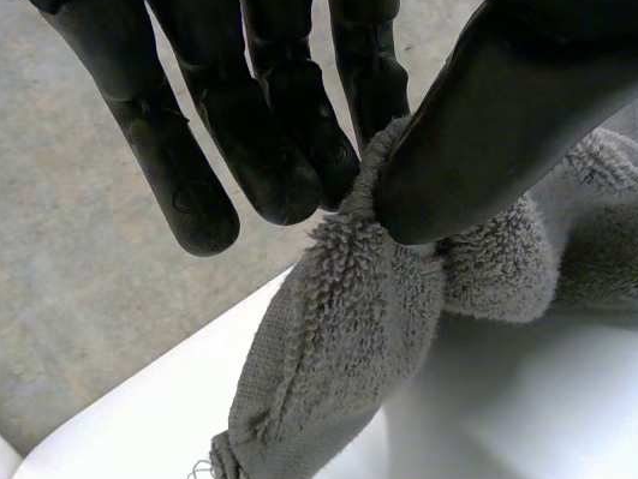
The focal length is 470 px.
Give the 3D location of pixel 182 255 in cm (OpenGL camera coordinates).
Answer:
(-17.3, -2.0, -60.7)

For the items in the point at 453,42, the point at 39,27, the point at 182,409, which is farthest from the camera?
the point at 453,42

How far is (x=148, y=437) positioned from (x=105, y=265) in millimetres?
239

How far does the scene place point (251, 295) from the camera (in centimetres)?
63.0

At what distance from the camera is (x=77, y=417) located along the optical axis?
0.58 m

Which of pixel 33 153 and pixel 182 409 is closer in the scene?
pixel 182 409

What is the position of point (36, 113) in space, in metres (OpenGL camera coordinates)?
(-0.319, 0.143, -0.551)

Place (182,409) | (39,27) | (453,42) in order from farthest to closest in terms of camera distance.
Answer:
(453,42) → (39,27) → (182,409)

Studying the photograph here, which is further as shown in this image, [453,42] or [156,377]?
[453,42]

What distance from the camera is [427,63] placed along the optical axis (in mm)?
681

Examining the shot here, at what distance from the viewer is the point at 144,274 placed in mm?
597

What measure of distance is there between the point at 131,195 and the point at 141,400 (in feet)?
0.79

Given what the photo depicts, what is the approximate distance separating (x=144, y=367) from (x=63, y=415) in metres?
0.11

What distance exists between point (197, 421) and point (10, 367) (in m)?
0.30

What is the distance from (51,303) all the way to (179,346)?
0.16 meters

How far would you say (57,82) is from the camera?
0.55 metres

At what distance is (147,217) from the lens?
593mm

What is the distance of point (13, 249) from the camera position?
0.56 meters

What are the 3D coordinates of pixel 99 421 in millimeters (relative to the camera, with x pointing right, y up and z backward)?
(-241, -201, -525)

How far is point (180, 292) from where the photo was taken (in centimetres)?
61.1

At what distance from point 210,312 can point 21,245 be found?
0.23 metres

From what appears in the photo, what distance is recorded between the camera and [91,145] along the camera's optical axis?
56.9cm

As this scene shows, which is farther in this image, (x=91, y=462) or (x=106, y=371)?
(x=106, y=371)
